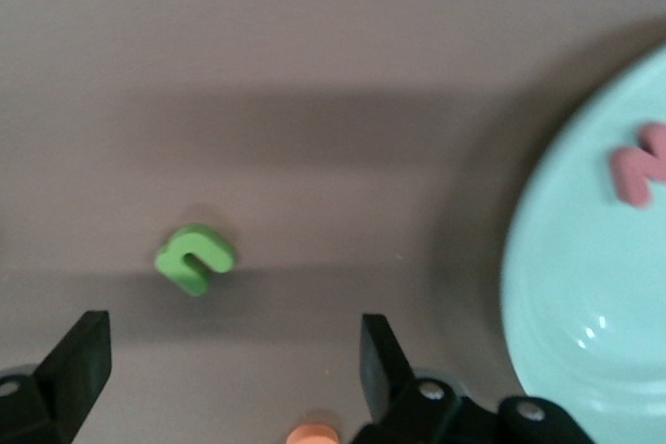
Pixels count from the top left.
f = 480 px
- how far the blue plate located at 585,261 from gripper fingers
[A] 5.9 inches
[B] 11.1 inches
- A
